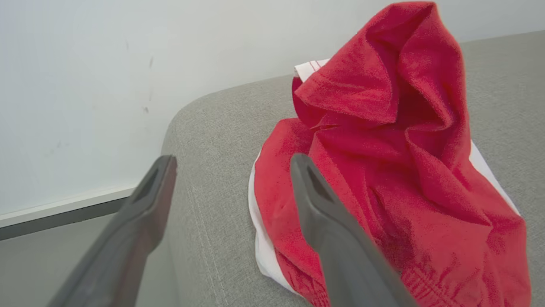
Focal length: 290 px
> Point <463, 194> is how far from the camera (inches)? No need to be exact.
6
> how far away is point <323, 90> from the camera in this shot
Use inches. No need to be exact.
7
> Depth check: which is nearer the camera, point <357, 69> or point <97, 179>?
point <357, 69>
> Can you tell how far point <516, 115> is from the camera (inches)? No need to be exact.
12
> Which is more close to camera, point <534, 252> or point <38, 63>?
point <534, 252>
